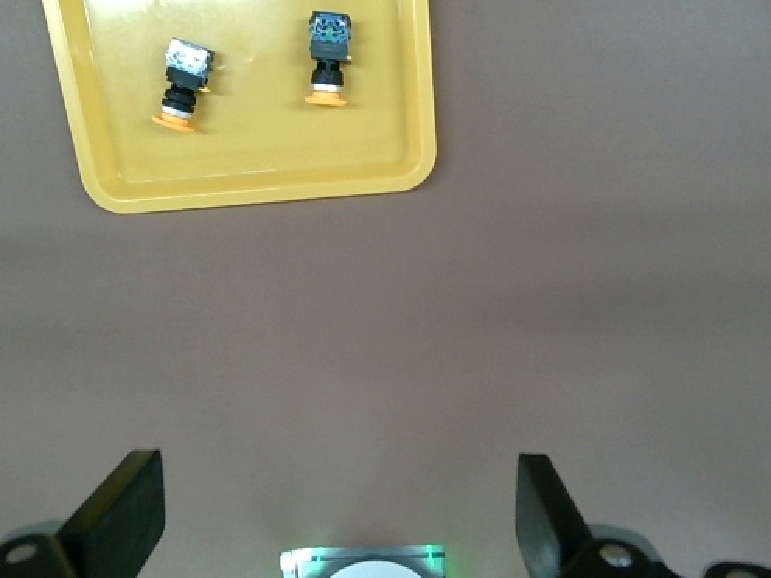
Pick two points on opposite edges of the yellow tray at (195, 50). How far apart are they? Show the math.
True size ≈ 33.4 cm
Opposite edges: (56, 62), (427, 32)
Apparent size = √((427 - 56)² + (62 - 32)²) = 372 px
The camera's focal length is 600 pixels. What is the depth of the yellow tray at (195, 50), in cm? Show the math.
Distance = focal length × true size / apparent size = 600 × 33.4 / 372 = 53.9 cm
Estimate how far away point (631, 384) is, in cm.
66.4
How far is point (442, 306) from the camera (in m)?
0.634
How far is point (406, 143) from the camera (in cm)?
58.7
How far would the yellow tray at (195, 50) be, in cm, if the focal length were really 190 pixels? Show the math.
Distance = focal length × true size / apparent size = 190 × 33.4 / 372 = 17.1 cm
